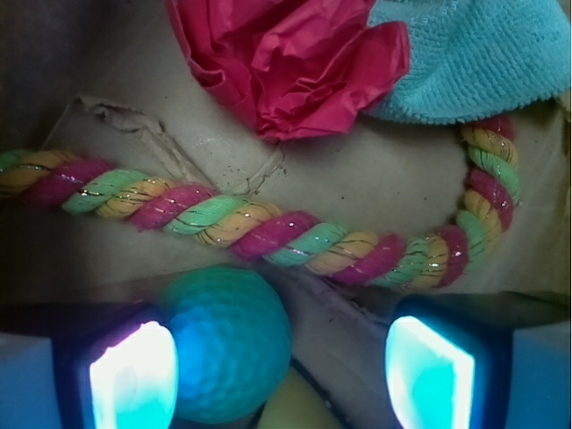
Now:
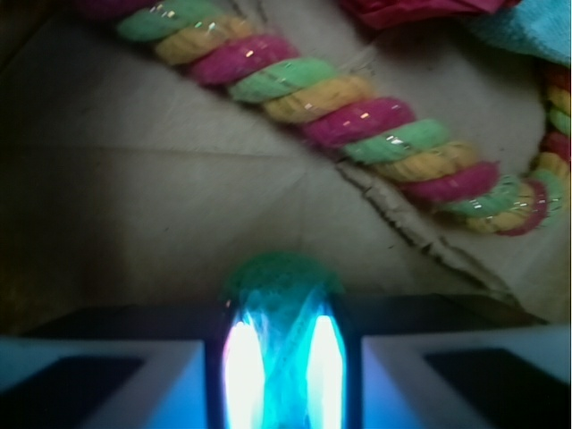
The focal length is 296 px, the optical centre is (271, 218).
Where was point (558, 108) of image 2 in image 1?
[474, 146]
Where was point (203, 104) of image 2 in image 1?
[146, 239]
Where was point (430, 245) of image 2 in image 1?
[356, 319]
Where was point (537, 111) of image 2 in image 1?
[456, 152]
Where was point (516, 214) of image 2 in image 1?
[429, 276]
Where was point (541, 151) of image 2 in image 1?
[466, 189]
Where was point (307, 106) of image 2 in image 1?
[218, 240]
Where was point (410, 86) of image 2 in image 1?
[322, 171]
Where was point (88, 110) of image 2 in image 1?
[58, 264]
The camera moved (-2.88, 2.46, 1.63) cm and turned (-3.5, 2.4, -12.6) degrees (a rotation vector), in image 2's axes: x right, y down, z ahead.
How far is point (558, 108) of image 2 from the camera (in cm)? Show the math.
Match in image 1: (474, 146)
Lens distortion: too large to triangulate
Depth ≈ 10.3 cm
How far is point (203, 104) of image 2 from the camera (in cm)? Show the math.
Match in image 1: (146, 239)
Lens distortion: small
Without the rotation = (146, 239) rotated by (3.5, -2.4, 12.6) degrees = (132, 192)
Parallax in y = 192 - 104 = 88 px
Pixels from centre = 192 - 218 = -26 px
Depth = (focal length * move down - pixels from centre * move ahead) / parallax = (296 * 2.46 - (-26) * 1.63) / 88 = (728.16 - (-42.38)) / 88 = 770.54 / 88 = 8.8 cm
